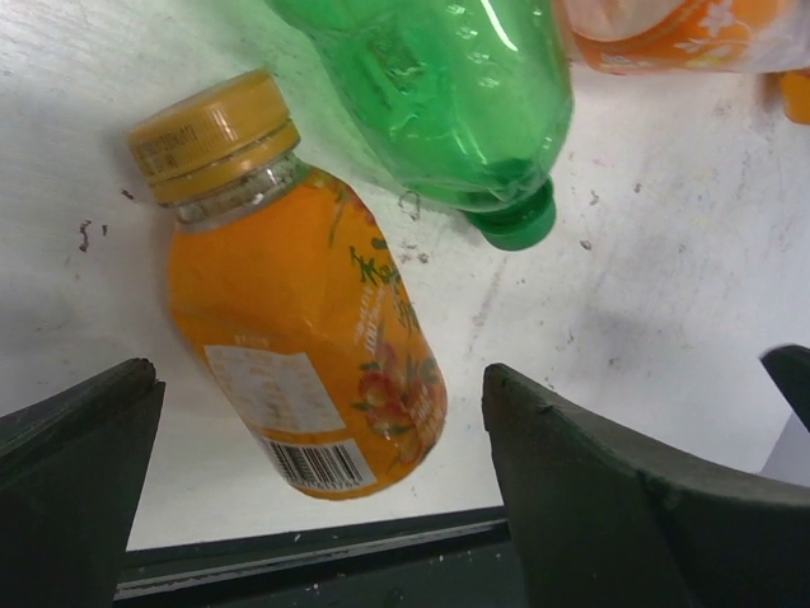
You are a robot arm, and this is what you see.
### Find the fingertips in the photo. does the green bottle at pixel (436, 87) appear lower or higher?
higher

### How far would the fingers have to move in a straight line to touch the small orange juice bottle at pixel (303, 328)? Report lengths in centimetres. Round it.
2 centimetres

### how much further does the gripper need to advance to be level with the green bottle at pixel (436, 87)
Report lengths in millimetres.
52 millimetres

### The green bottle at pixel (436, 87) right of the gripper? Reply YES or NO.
YES

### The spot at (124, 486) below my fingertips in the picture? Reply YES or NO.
YES

